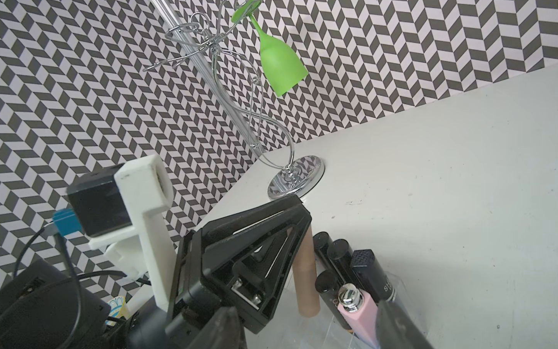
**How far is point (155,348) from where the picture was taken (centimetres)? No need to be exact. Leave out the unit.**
18

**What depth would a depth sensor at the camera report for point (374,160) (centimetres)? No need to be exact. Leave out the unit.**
49

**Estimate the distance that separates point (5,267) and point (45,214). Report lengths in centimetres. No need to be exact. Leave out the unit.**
11

